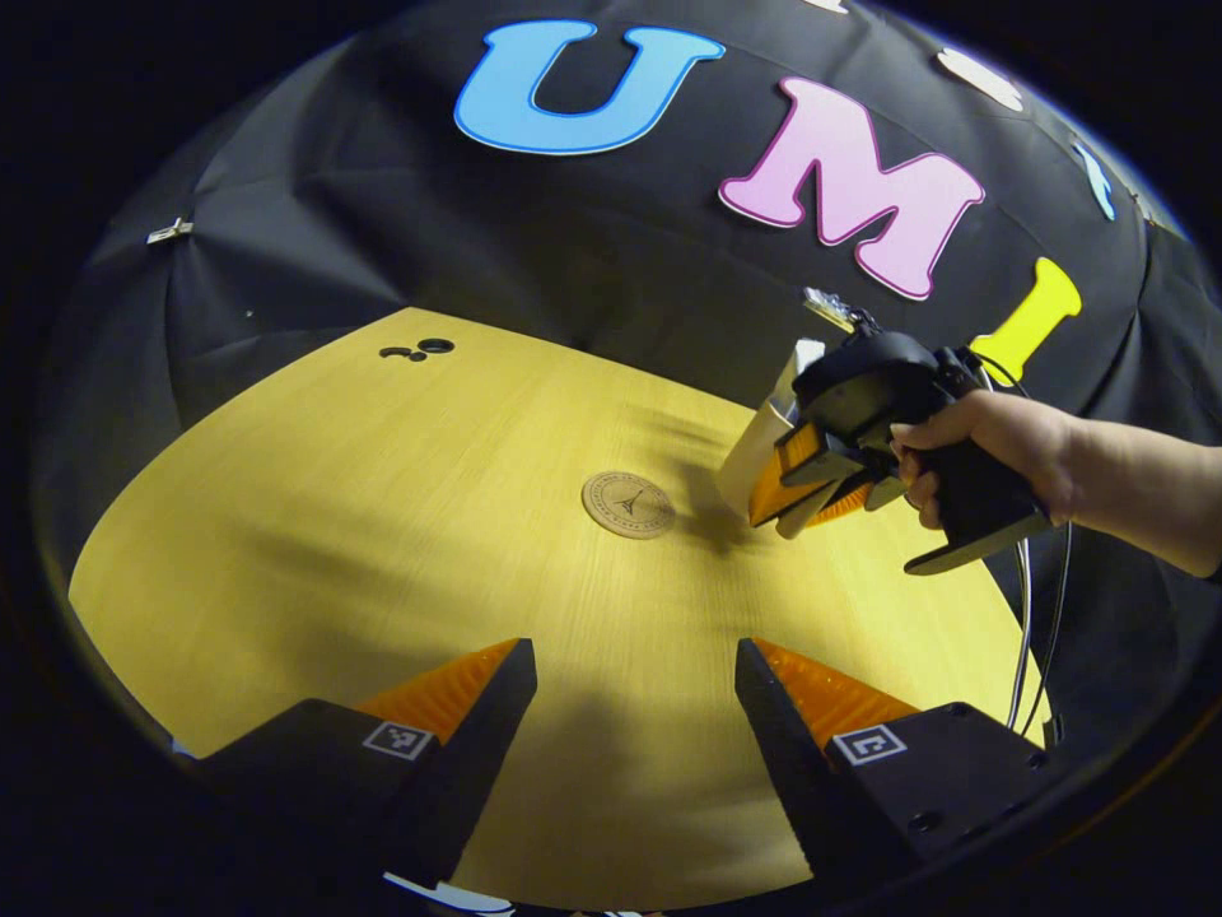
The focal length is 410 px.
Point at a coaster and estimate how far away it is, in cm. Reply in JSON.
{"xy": [628, 504], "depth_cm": 38.2}
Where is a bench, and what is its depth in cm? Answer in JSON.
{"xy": [364, 510], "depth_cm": 26.7}
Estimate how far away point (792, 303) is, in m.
0.495
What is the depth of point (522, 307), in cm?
53.6
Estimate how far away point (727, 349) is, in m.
0.568
